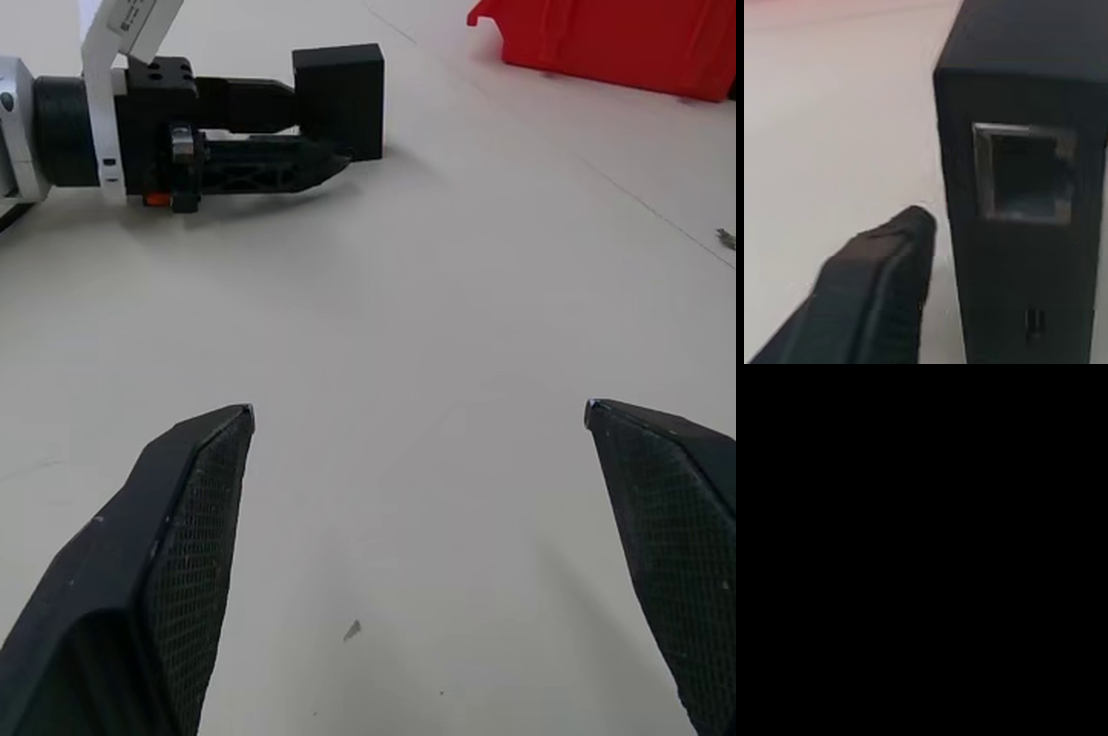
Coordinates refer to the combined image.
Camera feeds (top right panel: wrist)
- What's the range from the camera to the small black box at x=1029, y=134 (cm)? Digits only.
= 7.7
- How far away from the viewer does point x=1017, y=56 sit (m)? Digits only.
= 0.075
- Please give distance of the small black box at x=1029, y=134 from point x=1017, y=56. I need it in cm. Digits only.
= 0.9
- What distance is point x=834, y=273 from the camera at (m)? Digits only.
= 0.084
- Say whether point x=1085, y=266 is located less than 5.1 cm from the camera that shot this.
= no
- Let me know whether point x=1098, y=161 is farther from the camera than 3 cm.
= yes
